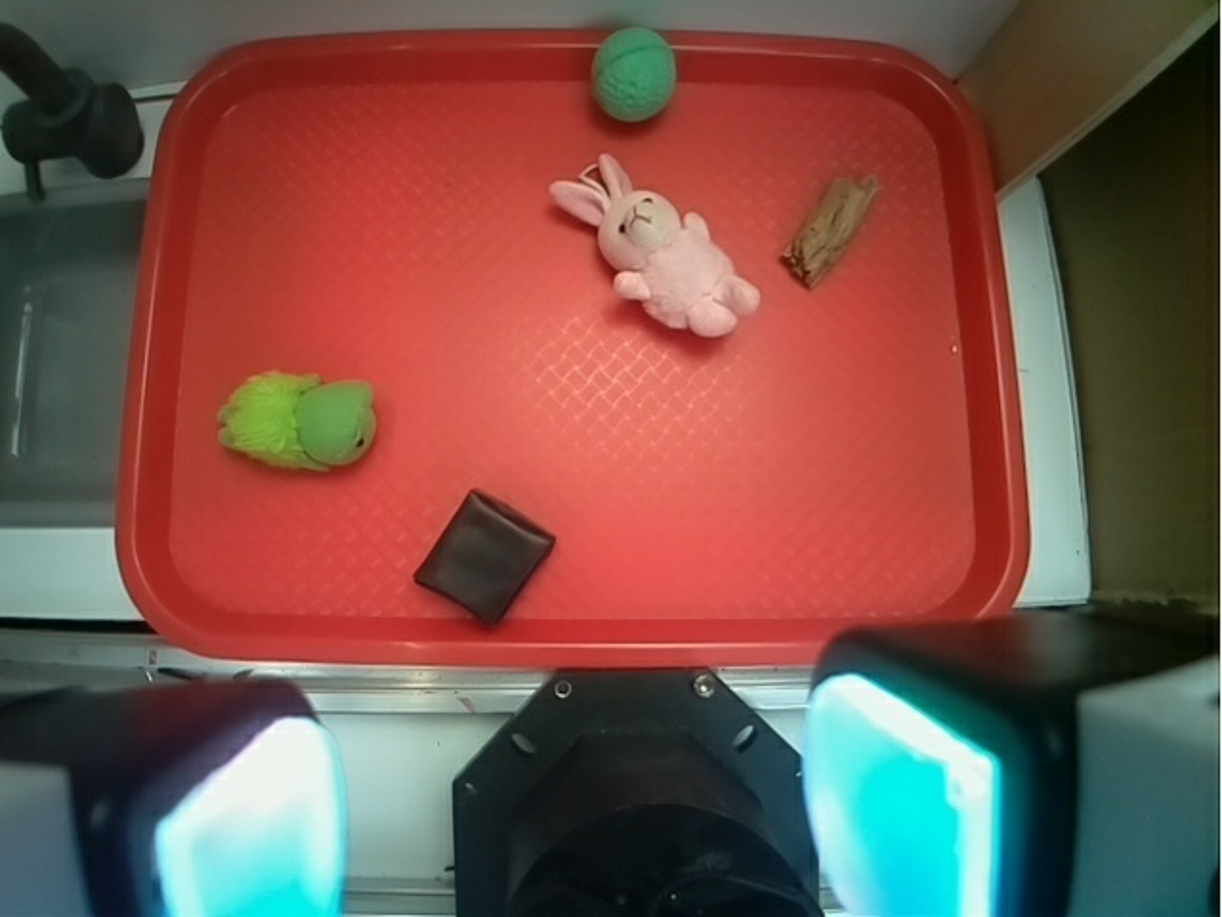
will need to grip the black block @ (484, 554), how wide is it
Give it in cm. 4.1 cm.
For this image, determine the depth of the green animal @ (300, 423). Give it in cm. 26.9 cm.
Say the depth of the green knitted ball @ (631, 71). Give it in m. 0.286 m.
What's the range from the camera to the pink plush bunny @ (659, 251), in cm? 27.8 cm.
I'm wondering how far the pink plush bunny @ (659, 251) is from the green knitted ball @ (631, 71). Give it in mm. 90 mm.
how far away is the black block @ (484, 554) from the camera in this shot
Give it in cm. 26.6 cm.
